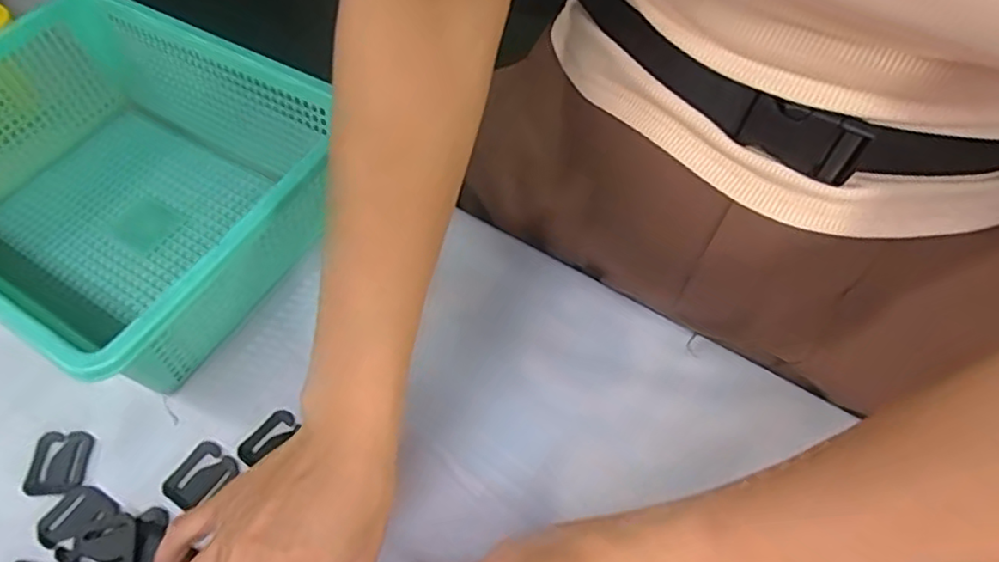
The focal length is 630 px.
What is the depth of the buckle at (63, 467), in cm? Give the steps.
Opposite edges: (25, 493), (94, 438)
Physical size ≈ 5.5 cm
Size in the image = √((94 - 25)² + (493 - 438)²) = 88 px
Depth = focal length × physical size / size in the image = 630 × 5.5 / 88 = 39.4 cm
